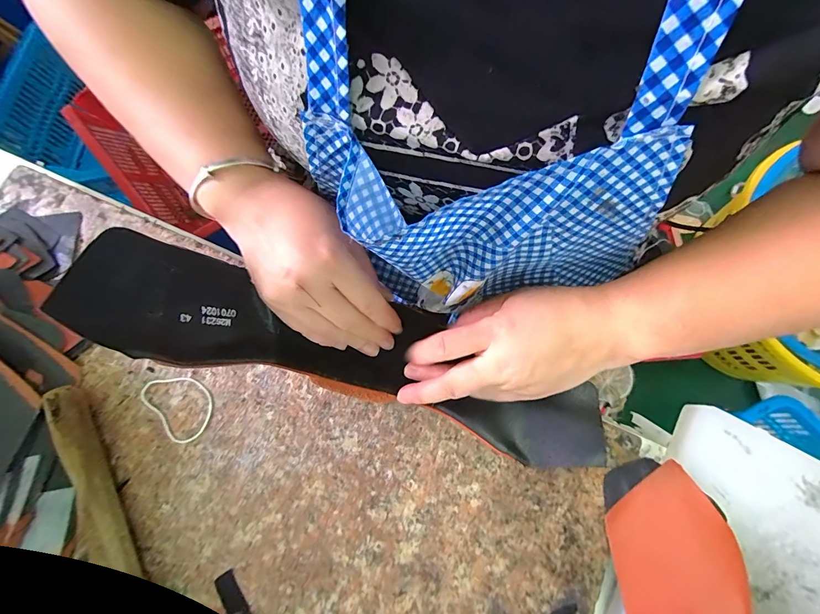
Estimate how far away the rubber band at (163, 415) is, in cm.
28.7
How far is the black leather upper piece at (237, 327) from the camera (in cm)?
24.5
